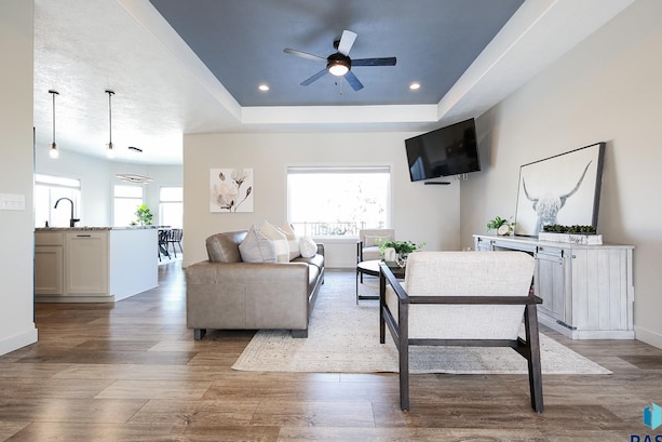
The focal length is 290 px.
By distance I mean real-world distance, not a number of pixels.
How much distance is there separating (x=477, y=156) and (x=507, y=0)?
222cm

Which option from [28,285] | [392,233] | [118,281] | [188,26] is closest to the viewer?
[28,285]

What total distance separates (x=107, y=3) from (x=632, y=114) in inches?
170

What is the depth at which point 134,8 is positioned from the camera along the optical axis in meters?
2.49

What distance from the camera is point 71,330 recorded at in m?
2.72

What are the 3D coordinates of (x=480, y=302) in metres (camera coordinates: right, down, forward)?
(0.74, 0.40, 1.45)

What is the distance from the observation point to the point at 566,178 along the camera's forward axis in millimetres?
3028

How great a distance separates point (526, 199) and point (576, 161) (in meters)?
0.83

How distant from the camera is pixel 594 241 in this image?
243 cm

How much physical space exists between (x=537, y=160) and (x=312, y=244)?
10.1 ft

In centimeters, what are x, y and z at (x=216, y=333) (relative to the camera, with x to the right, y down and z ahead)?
(-102, 100, 262)

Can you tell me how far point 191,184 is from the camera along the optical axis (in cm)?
580

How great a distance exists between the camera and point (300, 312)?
2.42 meters

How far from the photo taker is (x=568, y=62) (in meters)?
3.05

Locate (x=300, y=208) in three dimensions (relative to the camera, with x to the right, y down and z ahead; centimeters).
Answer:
(-64, -27, 620)

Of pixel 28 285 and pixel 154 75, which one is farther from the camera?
pixel 154 75

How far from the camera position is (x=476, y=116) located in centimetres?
499

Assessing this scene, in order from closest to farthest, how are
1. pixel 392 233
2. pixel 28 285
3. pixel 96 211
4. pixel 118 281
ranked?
1. pixel 28 285
2. pixel 118 281
3. pixel 392 233
4. pixel 96 211

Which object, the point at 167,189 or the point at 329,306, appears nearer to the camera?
the point at 329,306

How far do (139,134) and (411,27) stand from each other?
5584 mm

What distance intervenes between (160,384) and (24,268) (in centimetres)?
162

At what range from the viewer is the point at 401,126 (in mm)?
5392
